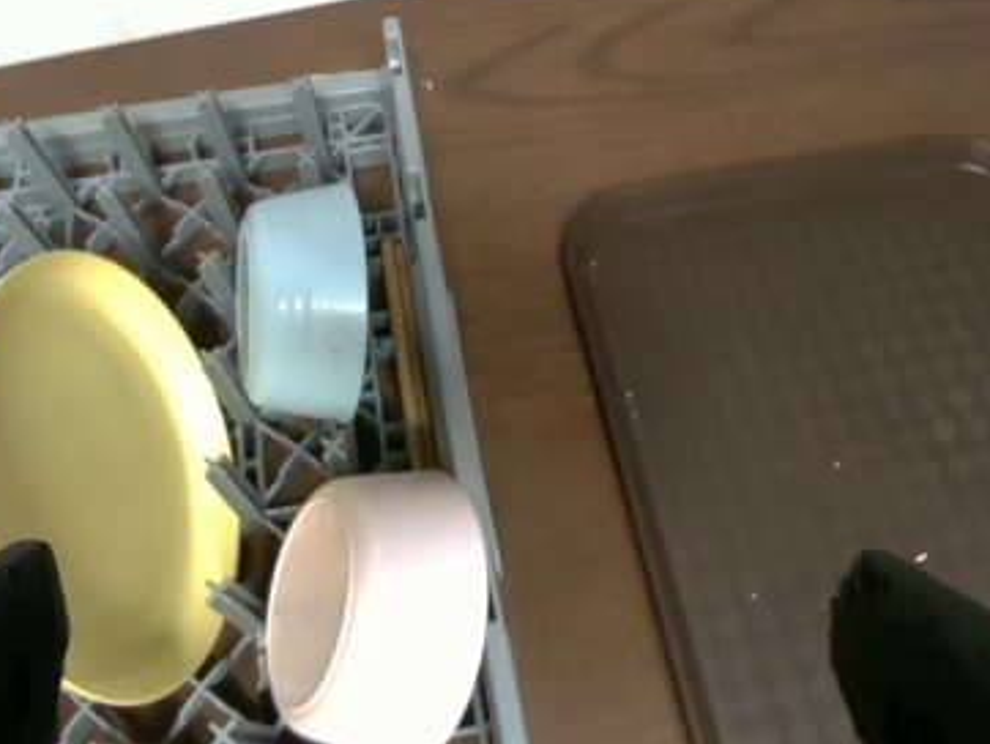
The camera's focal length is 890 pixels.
<question>How far ahead of the fingertips is the yellow plate at pixel (77, 428), measured along the gripper's pointing direction? Tell me briefly.</question>
<answer>9.6 in along the approach axis.</answer>
<question>If I wanted my jaws lined up with the yellow plate at pixel (77, 428), how far would I slide sideways? Tell me briefly.</question>
<answer>6.4 in to the left, approximately.</answer>
